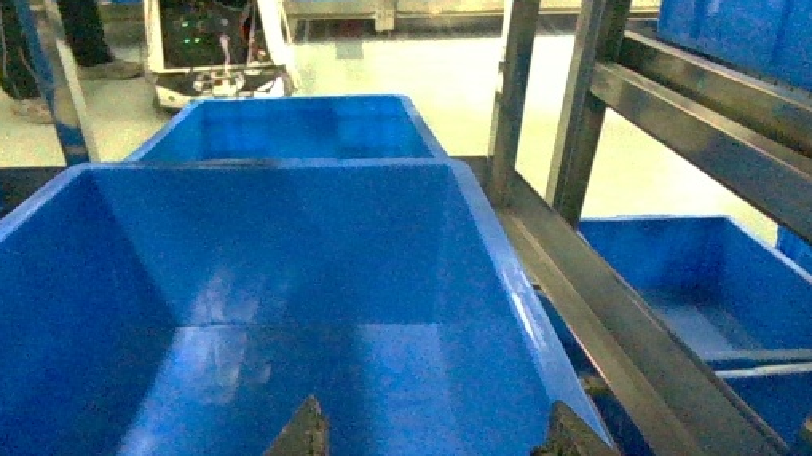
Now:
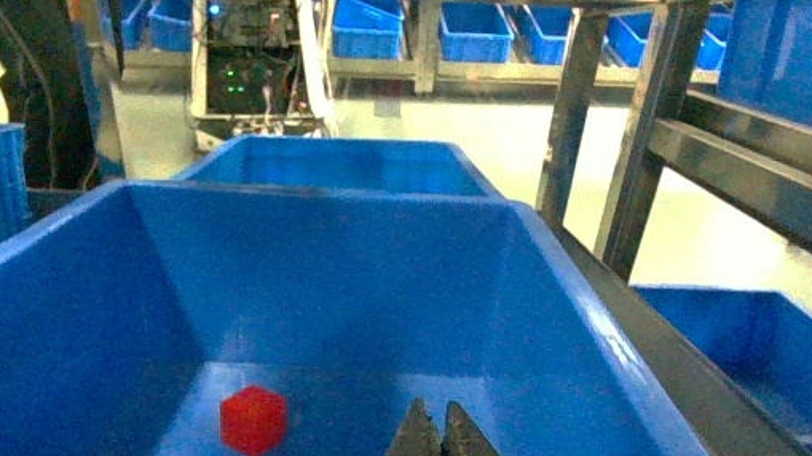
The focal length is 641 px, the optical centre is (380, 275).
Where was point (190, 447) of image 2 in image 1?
[170, 406]
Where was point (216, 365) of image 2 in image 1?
[189, 330]
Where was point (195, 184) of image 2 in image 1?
[152, 163]
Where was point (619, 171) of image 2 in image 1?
[566, 113]
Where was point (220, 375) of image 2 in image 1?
[194, 338]
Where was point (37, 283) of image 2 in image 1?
[12, 273]
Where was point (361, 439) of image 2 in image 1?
[325, 388]
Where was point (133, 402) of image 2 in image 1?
[114, 370]
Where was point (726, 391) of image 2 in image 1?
[650, 322]
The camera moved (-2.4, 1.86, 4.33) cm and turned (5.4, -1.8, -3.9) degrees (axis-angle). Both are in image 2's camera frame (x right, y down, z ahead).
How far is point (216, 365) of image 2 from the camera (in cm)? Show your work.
Match in image 1: (189, 330)
Lens distortion: small
Without the rotation = (189, 330) rotated by (-5.4, 1.8, 3.9) degrees = (203, 378)
Disparity in x = 203 - 216 = -13 px
Pixels from centre = 203 - 380 = -177 px
Depth = (focal length × move right - pixels from centre × move ahead) / disparity = (641 × (-2.4) - (-177) × 4.33) / (-13) = (-1538.4 - (-766.41)) / (-13) = -771.99 / (-13) = 59.4 cm
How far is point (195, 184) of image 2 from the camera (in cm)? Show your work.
Match in image 1: (152, 163)
Lens distortion: small
Without the rotation = (152, 163) rotated by (-5.4, 1.8, 3.9) degrees = (183, 211)
Disparity in y = 211 - 184 = 27 px
Pixels from centre = 211 - 275 = -64 px
Depth = (focal length × move down - pixels from centre × move ahead) / disparity = (641 × 1.86 - (-64) × 4.33) / 27 = (1192.26 - (-277.12)) / 27 = 1469.38 / 27 = 54.4 cm
